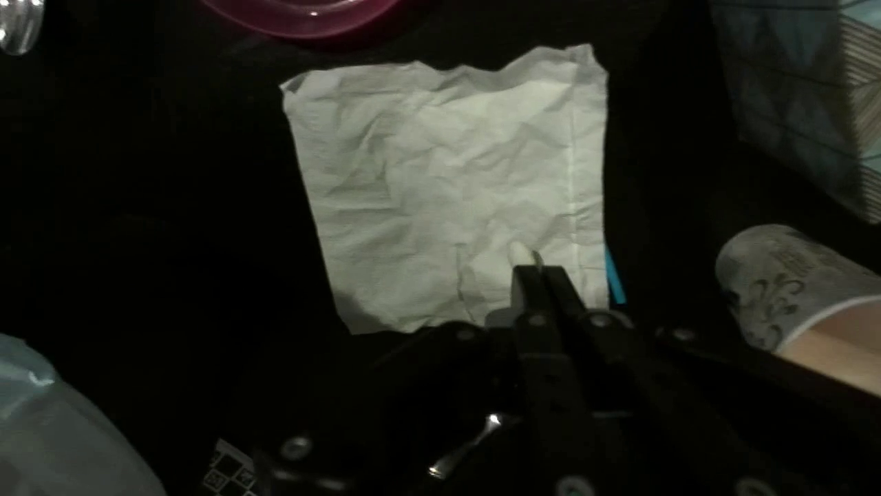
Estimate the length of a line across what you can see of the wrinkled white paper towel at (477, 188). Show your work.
Physical size ~ 19.9 cm
Edges: (311, 205), (601, 177)
Size in pixels = sqrt((601 - 311)**2 + (205 - 177)**2) = 291 px
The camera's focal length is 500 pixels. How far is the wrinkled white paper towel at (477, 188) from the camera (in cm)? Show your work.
Depth = focal length * physical size / size in pixels = 500 * 19.9 / 291 = 34.2 cm
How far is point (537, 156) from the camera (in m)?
0.321
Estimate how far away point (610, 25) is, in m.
0.290
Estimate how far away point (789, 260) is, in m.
0.285
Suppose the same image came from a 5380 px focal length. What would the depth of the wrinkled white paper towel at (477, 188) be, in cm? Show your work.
Depth = focal length * physical size / size in pixels = 5380 * 19.9 / 291 = 367.9 cm
